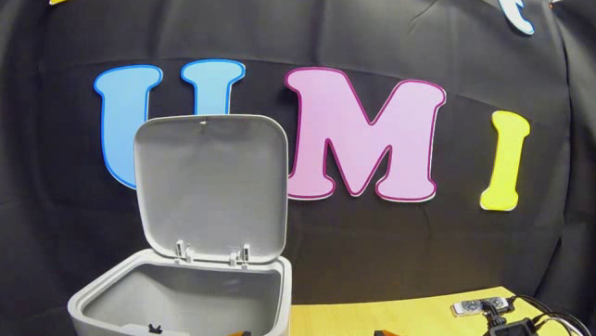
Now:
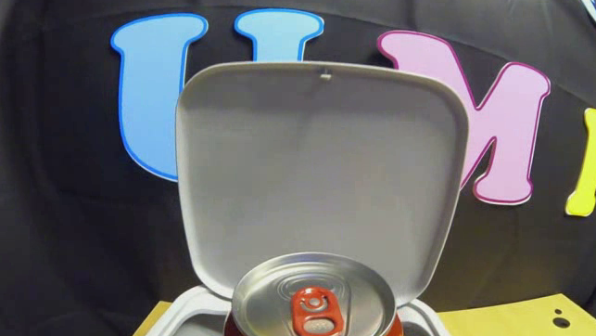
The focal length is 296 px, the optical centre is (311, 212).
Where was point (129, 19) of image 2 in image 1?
[106, 68]
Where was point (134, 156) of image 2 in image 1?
[116, 176]
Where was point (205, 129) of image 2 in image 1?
[146, 155]
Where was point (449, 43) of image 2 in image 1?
[345, 72]
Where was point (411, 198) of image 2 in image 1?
[256, 188]
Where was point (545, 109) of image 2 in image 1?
[441, 117]
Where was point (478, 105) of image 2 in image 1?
[372, 121]
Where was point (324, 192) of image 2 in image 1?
[208, 187]
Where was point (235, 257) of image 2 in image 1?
[165, 228]
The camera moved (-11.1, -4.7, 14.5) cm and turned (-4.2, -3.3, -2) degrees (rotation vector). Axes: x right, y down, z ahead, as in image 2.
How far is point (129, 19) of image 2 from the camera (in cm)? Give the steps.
Same point in image 1: (106, 68)
Lens distortion: too large to triangulate
Depth by eye ≈ 31.2 cm
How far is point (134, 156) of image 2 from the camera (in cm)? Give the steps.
Same point in image 1: (116, 176)
Lens distortion: too large to triangulate
Depth by eye ≈ 40.7 cm
